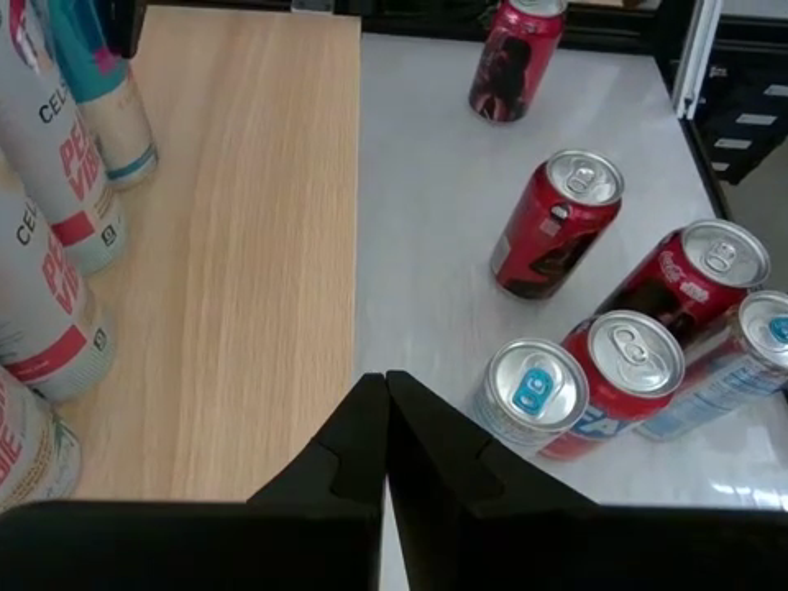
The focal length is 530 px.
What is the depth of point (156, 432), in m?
0.24
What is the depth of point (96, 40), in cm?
23.8
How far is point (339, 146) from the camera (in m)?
0.34
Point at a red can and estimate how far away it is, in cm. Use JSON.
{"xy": [527, 27], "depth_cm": 48.1}
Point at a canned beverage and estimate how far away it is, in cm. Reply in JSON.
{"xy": [567, 207], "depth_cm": 36.1}
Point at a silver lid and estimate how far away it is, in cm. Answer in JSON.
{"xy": [724, 251], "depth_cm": 33.9}
